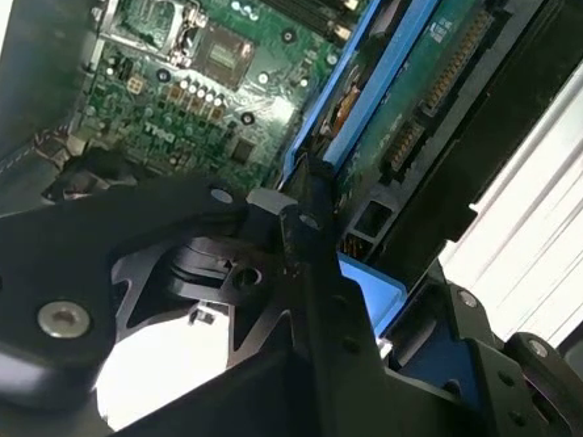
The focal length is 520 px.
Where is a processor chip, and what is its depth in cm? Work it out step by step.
Position in the image: (225, 53)
Edges: (200, 44), (247, 68)
Apparent size = √((247 − 200)² + (68 − 44)²) = 53 px
Actual size ≈ 4.0 cm
Distance from the camera = focal length × actual size ÷ apparent size = 520 × 4.0 ÷ 53 = 39.2 cm
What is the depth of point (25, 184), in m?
0.36
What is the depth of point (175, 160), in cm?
44.6
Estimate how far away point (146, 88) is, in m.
0.42
